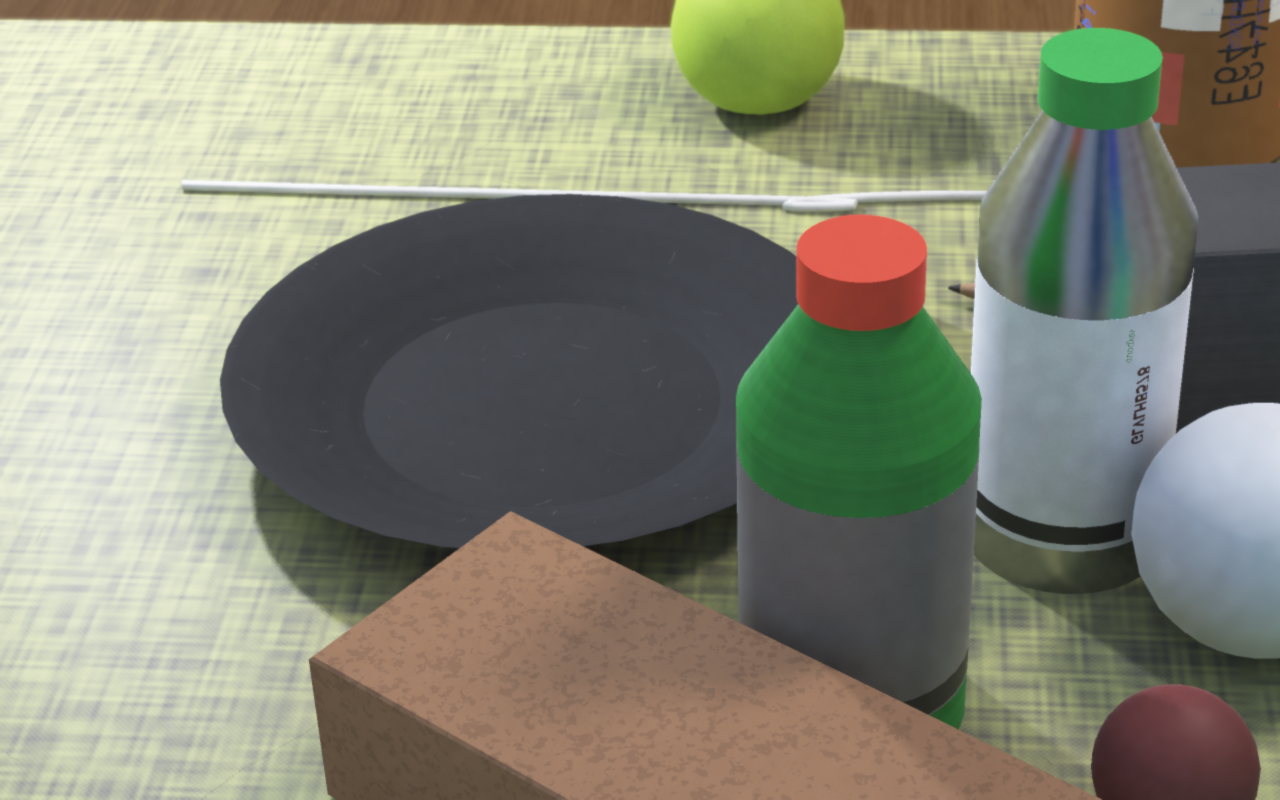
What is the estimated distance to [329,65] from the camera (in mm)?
965

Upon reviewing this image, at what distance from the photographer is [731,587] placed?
0.697 metres

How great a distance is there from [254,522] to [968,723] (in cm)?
21.8

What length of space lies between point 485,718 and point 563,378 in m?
0.207

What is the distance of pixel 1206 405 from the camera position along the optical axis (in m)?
0.721

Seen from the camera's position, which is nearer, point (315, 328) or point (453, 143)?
point (315, 328)

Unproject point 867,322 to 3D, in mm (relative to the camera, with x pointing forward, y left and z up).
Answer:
(573, -52, 18)

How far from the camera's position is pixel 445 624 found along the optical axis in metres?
0.616

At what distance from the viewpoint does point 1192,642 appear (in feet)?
2.205

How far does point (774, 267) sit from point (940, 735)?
9.96 inches

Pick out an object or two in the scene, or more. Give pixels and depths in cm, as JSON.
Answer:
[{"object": "plate", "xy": [511, 368], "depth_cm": 78.3}]

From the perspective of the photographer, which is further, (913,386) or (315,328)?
(315,328)

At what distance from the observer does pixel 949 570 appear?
60.7 cm

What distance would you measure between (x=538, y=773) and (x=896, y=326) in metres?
0.131

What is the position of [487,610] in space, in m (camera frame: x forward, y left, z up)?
(0.620, 0.038, -0.052)

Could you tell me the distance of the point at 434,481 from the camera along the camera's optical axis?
736 millimetres

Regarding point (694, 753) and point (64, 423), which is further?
point (64, 423)

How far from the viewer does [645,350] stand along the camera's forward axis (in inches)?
31.06
